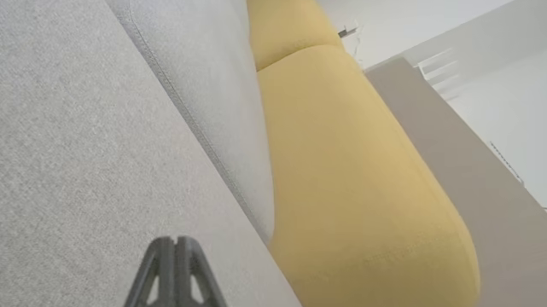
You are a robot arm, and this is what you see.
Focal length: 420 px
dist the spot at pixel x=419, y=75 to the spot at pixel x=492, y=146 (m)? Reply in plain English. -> The estimated distance from the spot at pixel x=492, y=146 to the spot at pixel x=419, y=75 is 0.389 m.
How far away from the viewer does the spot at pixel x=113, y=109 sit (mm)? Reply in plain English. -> The spot at pixel x=113, y=109 lies at roughly 309 mm from the camera.
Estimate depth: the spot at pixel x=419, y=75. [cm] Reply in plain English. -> From where the picture was taken, the spot at pixel x=419, y=75 is about 190.9 cm away.
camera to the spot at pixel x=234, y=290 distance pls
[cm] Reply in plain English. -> Relative to the camera, the spot at pixel x=234, y=290 sits at a depth of 38.1 cm.
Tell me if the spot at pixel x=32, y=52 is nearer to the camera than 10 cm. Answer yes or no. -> No
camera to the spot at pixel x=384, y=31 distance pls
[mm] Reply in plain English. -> The camera sees the spot at pixel x=384, y=31 at a depth of 2333 mm.
